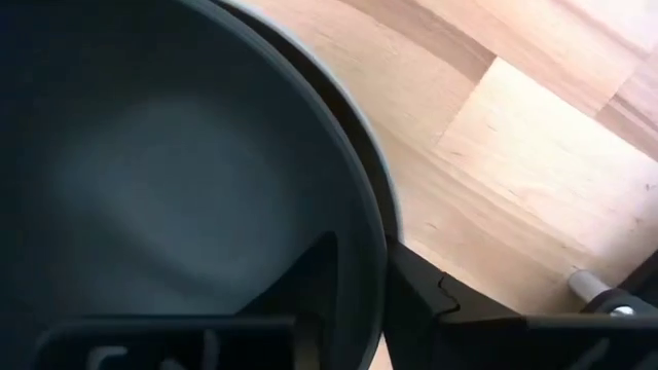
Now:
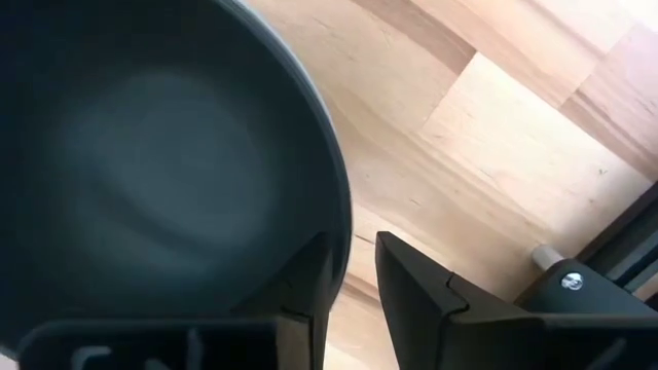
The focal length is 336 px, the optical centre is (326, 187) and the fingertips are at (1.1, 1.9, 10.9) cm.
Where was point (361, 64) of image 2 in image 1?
[366, 75]
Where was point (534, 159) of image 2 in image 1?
[567, 175]
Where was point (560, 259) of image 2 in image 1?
[605, 289]
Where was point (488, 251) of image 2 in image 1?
[518, 277]
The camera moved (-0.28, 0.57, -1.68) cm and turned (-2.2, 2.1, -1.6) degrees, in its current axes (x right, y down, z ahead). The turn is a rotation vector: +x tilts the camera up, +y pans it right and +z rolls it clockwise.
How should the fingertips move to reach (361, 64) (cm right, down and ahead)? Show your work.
In image 1: (366, 75)
Lens distortion: small
With the camera's turn undone = (366, 75) rotated by (2.2, -2.1, 1.6) degrees = (357, 62)
Parallax in x = 357 - 361 = -4 px, too small to triangulate
Estimated depth ≈ 15.7 cm
Right of the camera = (x - centre x) × depth / focal length = (361 - 326) × 15.7 / 336 = 1.6 cm
Down from the camera = (y - centre y) × depth / focal length = (64 - 187) × 15.7 / 336 = -5.7 cm
From the fingertips = (right, down, depth) - fingertips = (1.6, -5.7, 15.7) - (1.1, 1.9, 10.9) = (0.5, -7.6, 4.8) cm
Would closing now pinch that exact spot? no
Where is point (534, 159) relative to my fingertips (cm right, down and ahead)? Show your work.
In image 1: (567, 175)
Lens distortion: small
With the camera's turn undone = (567, 175) rotated by (2.2, -2.1, 1.6) degrees = (550, 169)
Parallax in x = 550 - 534 = 16 px
Pixels from centre = 550 - 326 = 224 px
Depth = (focal length × move right - pixels from centre × move ahead) / parallax = (336 × (-0.28) - 224 × (-1.68)) / 16 = (-94.08 - (-376.32)) / 16 = 282.24 / 16 = 17.6 cm
Right of the camera = (x - centre x) × depth / focal length = (534 - 326) × 17.6 / 336 = 10.9 cm
Down from the camera = (y - centre y) × depth / focal length = (159 - 187) × 17.6 / 336 = -1.5 cm
From the fingertips = (right, down, depth) - fingertips = (10.9, -1.5, 17.6) - (1.1, 1.9, 10.9) = (9.8, -3.4, 6.7) cm
Would closing now pinch that exact spot? no
